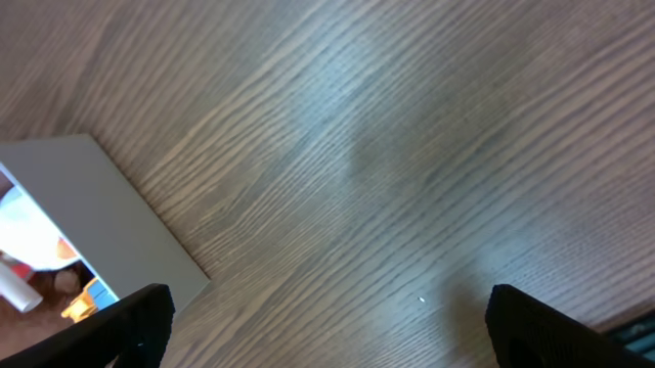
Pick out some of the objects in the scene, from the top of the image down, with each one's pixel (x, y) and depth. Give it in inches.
1. gray box: [116, 233], 11.1 in
2. brown round object: [66, 281], 13.0 in

